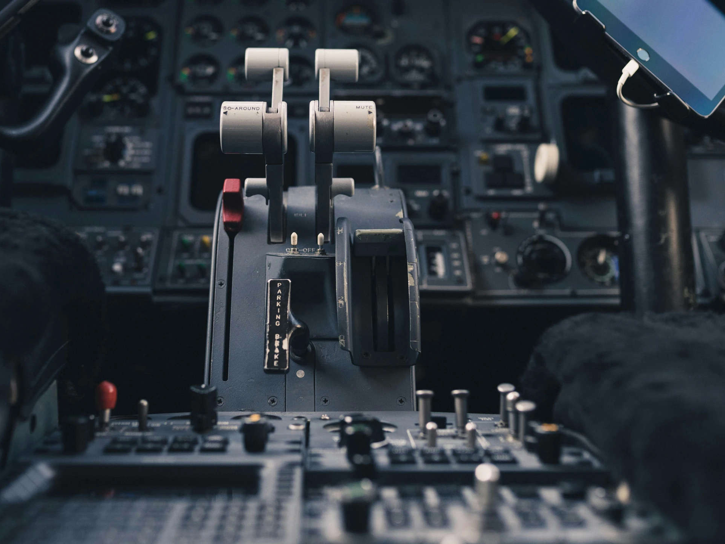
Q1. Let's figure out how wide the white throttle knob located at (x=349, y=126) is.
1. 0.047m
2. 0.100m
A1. 1

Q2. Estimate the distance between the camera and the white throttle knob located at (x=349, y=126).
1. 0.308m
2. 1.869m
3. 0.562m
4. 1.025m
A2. 3

